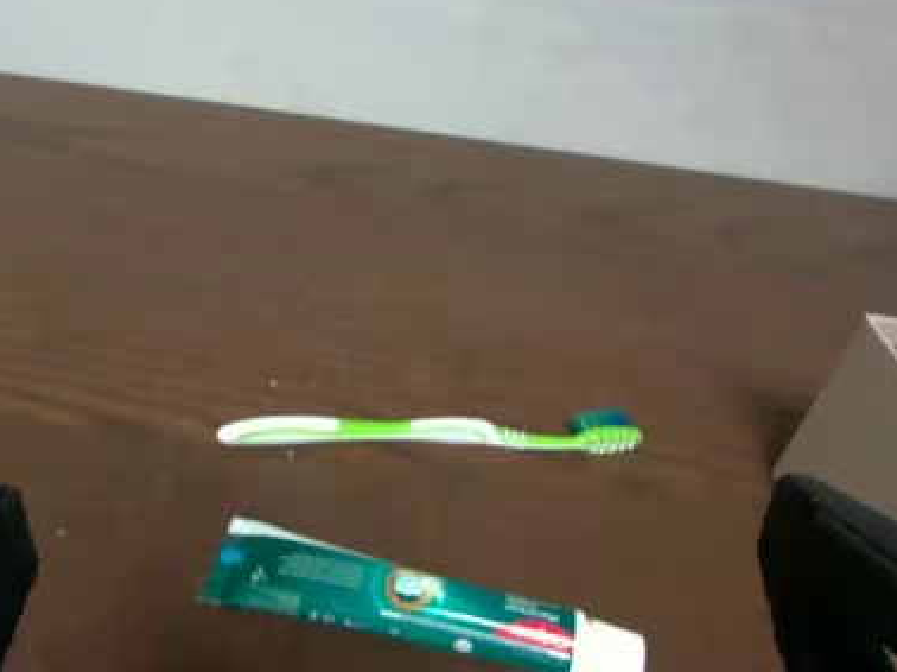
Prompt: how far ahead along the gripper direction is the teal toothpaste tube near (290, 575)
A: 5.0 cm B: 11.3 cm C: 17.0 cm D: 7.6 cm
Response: B

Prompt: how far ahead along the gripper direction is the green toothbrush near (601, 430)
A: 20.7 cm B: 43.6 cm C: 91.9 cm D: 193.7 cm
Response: A

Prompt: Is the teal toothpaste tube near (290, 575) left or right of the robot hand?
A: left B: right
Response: A

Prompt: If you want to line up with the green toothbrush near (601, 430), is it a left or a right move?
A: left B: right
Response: B

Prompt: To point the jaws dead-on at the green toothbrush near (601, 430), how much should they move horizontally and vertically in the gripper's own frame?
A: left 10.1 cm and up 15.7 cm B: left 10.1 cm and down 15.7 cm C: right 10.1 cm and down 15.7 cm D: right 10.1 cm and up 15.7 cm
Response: C

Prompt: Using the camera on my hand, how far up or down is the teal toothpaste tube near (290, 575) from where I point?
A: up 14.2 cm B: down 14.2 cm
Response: B

